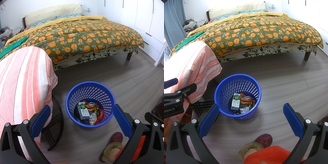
If I'm looking through this camera, how far away is the surface at (273, 30)? Report lengths in cm.

47.8 cm from the camera.

What is the Euclidean distance between the pink striped cloth at (197, 63) and the surface at (285, 134)? Report lengths in cm.

My estimate is 69.3 cm.

Give me the range from the camera to the pink striped cloth at (197, 63). Report lengths in cm.

Around 28.3 cm.

How far away from the viewer does the surface at (300, 103) sit? Report lengths in cm.

Close to 52.8 cm.

